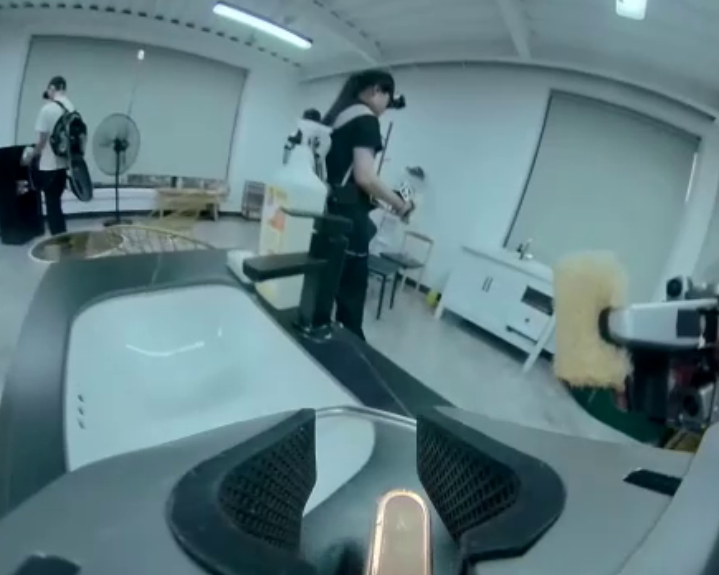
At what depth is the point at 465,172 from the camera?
101.32 inches

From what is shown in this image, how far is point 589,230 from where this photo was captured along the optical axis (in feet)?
6.363

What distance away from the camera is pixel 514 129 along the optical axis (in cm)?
216.6

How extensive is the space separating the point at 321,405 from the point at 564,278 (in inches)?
10.91

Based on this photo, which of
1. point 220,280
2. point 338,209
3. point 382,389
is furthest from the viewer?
point 338,209

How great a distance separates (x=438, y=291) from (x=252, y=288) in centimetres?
265.1

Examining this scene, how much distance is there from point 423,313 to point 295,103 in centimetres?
438.4

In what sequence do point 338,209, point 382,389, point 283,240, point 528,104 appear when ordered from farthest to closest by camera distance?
point 528,104 > point 338,209 > point 283,240 > point 382,389

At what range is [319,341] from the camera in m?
0.383

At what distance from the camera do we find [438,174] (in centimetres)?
274.9

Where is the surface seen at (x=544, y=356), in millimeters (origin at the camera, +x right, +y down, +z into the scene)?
(1982, 742, 2274)

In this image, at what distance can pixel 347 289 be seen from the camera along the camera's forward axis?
127.7 centimetres

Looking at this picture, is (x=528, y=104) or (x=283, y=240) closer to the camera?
(x=283, y=240)

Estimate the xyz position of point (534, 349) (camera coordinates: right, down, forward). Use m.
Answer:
(1.586, 0.567, 1.963)

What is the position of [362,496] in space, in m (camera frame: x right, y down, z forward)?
(0.002, 0.184, 0.183)

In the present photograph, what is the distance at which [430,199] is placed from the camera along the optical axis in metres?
2.859

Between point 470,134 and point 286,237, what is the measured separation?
299.8 centimetres

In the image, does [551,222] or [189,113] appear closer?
[551,222]

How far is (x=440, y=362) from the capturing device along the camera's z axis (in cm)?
183.3

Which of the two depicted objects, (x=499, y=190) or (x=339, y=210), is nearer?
(x=339, y=210)

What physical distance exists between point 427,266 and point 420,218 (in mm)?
599

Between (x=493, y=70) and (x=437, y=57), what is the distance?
702 millimetres

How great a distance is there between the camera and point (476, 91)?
229.4cm
